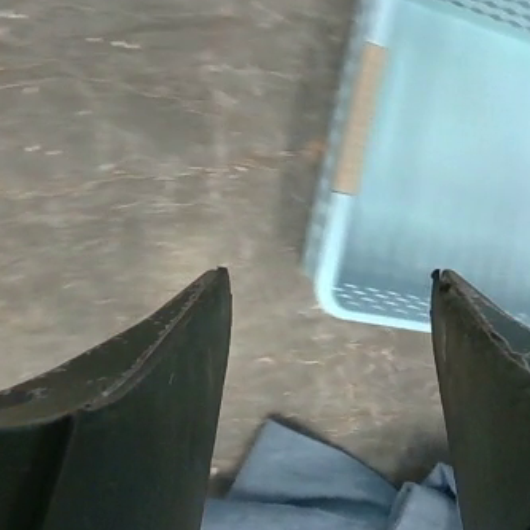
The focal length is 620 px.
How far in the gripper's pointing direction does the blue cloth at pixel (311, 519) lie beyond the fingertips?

The remaining forward travel before the fingers are even with the blue cloth is 10 mm.

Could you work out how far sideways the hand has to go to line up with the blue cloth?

The lateral shift required before the jaws line up with the blue cloth is 14 mm left.

